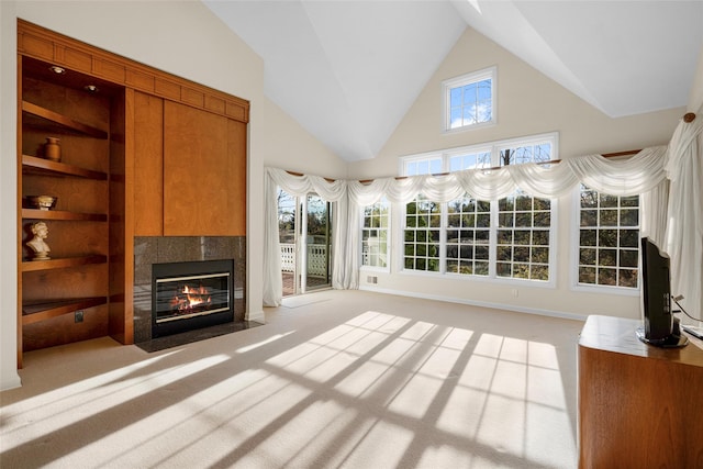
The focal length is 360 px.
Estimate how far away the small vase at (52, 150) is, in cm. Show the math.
Edge pixels: (52, 136), (52, 161)
Physical span ~ 22.8 cm
Apparent span = 161 - 136 = 25 px
Depth = focal length * physical span / apparent span = 360 * 22.8 / 25 = 328.3 cm
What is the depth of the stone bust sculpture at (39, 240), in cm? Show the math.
Edge pixels: (35, 222), (39, 260)
Physical span ~ 35.5 cm
Apparent span = sqrt((39 - 35)**2 + (260 - 222)**2) = 38 px
Depth = focal length * physical span / apparent span = 360 * 35.5 / 38 = 336.3 cm
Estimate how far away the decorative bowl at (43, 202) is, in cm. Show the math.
Edge pixels: (25, 201), (57, 202)
Physical span ~ 28.9 cm
Apparent span = sqrt((57 - 25)**2 + (202 - 201)**2) = 32 px
Depth = focal length * physical span / apparent span = 360 * 28.9 / 32 = 325.1 cm
